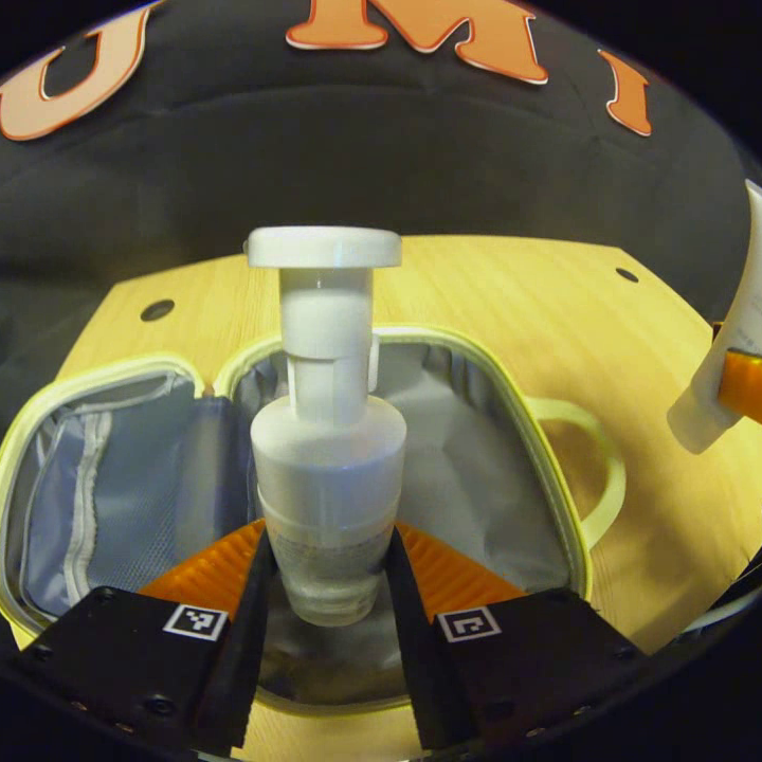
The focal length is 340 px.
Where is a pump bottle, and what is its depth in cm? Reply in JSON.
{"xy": [327, 466], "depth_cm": 8.5}
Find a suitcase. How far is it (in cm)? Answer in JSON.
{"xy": [556, 476], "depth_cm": 18.3}
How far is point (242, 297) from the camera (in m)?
0.493
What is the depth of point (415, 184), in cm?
42.9
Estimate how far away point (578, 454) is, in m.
0.247
